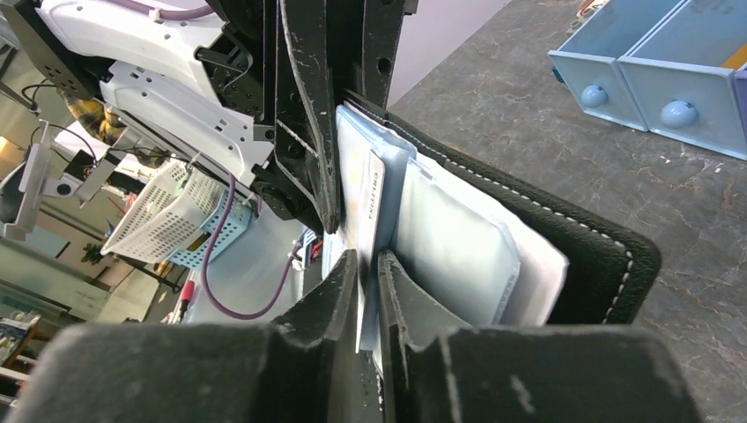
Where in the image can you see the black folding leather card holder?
(581, 247)

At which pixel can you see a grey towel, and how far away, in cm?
I don't see any grey towel in this image.

